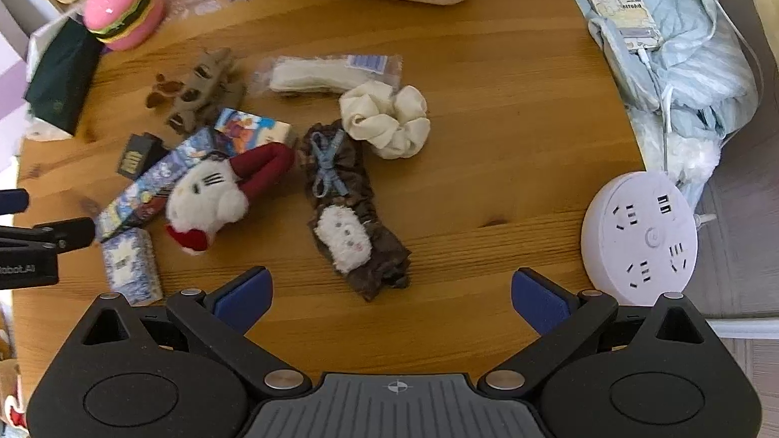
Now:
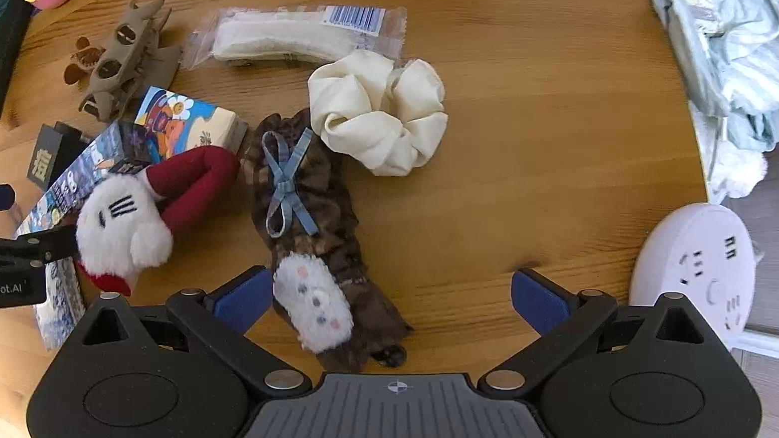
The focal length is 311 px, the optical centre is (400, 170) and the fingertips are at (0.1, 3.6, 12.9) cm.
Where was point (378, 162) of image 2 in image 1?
[384, 144]
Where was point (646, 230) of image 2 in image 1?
[590, 196]
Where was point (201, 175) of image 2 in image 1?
[269, 161]
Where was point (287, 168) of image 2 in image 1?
[328, 154]
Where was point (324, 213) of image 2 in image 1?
[352, 181]
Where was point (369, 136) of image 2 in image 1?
[379, 128]
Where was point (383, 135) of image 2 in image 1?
[387, 127]
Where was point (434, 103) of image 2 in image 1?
[419, 111]
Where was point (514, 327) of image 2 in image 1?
[491, 270]
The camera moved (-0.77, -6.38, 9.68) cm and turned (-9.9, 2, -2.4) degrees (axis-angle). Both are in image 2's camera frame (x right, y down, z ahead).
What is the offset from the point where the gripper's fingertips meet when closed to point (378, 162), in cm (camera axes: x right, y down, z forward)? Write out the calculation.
Same point in image 1: (384, 144)
Lens distortion: small
Corrected for the turn = (384, 144) rotated by (9.9, -2, 2.4) degrees = (375, 88)
Shift in y = 88 − 162 = -74 px
Pixels from centre = 88 − 170 = -82 px
Depth = (focal length × move down − pixels from centre × move ahead) ÷ shift = (311 × (-6.38) − (-82) × 9.68) ÷ (-74) = (-1984.18 − (-793.76)) ÷ (-74) = -1190.42 ÷ (-74) = 16.1 cm
Right of the camera = (x − centre x) × depth ÷ focal length = (378 − 400) × 16.1 ÷ 311 = -1.1 cm
Down from the camera = (y − centre y) × depth ÷ focal length = (162 − 170) × 16.1 ÷ 311 = -0.4 cm
Offset = (right, down, depth) − fingertips = (-1.1, -0.4, 16.1) − (0.1, 3.6, 12.9) = (-1.2, -4.0, 3.2) cm
Would closing now pinch that exact spot? no
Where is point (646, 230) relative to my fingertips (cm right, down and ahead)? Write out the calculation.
Same point in image 1: (590, 196)
Lens distortion: too large to triangulate
Depth ≈ 22.2 cm
Right of the camera ≈ 23.5 cm
Down from the camera ≈ 5.7 cm
Offset = (right, down, depth) − fingertips = (23.5, 5.7, 22.2) − (0.1, 3.6, 12.9) = (23.4, 2.1, 9.3) cm
Would closing now pinch that exact spot? no
